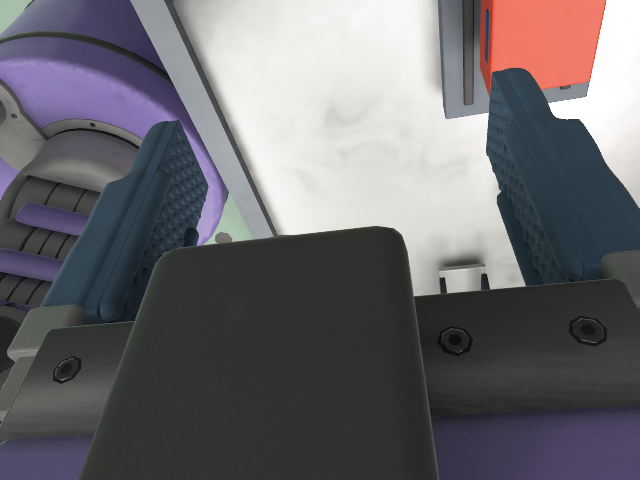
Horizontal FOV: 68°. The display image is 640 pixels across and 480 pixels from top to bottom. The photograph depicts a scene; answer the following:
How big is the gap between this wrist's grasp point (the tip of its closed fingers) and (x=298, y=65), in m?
0.358

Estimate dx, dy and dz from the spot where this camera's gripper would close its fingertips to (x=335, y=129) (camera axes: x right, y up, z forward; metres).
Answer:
(0.013, 0.090, 0.384)

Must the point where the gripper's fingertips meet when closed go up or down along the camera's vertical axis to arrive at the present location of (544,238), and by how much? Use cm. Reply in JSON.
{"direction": "down", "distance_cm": 3.4}

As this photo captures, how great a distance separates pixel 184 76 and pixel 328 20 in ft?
0.504

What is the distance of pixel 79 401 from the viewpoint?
0.238 ft

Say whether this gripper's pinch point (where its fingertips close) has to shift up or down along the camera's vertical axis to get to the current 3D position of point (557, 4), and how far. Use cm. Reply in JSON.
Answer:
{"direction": "up", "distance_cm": 12.5}

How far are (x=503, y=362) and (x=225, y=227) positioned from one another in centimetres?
202.3

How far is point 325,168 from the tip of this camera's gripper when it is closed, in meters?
0.432

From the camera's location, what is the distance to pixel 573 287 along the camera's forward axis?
0.071 metres

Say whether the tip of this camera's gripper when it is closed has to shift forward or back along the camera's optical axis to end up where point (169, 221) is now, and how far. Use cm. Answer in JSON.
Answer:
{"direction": "back", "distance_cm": 1.9}

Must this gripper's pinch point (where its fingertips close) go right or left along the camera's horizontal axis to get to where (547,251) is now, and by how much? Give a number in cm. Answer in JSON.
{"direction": "right", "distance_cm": 4.5}

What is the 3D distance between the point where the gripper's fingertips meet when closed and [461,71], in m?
0.332

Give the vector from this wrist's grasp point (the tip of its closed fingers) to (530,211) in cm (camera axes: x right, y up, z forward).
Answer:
(4.5, -2.7, -4.2)

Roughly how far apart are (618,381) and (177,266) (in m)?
0.057

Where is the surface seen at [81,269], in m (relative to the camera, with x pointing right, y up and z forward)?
(-0.054, -0.007, 0.108)

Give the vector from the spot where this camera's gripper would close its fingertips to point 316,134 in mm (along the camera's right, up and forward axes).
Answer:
(-9, 86, 391)

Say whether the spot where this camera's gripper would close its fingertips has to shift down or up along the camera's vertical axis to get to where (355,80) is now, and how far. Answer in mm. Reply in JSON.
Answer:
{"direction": "up", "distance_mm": 130}

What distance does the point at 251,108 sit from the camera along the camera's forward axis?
523 mm

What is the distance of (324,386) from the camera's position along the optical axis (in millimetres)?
43

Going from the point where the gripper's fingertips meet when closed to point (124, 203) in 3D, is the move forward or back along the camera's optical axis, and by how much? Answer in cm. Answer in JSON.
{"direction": "back", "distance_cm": 3.1}
